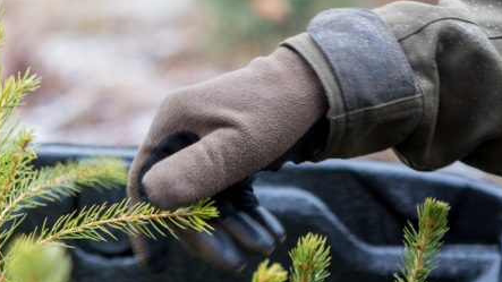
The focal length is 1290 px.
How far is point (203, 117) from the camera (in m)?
0.889
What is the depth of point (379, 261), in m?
1.136
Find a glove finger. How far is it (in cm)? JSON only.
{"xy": [193, 172], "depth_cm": 84.8}
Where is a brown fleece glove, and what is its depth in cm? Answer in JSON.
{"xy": [228, 153], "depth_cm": 86.7}
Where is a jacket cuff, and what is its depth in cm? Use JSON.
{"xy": [360, 82], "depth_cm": 90.2}
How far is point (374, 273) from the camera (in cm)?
113.4
